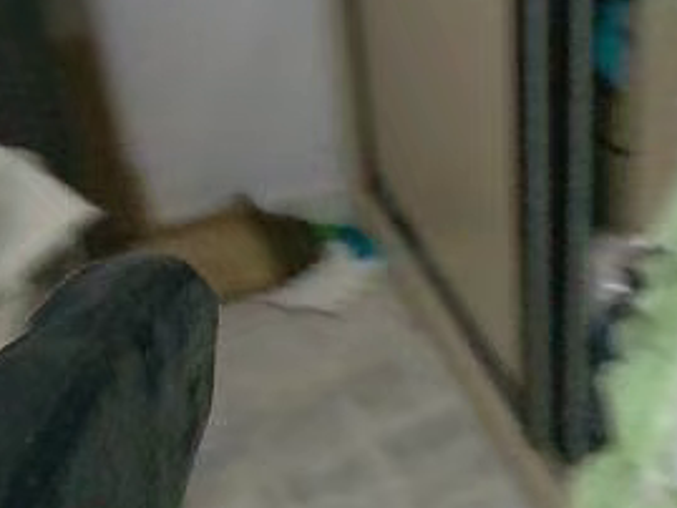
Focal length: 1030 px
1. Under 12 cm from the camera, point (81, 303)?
yes
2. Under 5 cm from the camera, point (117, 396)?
no
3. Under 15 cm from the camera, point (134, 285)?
yes
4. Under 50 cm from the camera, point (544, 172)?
no
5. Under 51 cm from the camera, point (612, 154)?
no
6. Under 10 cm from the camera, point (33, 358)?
yes
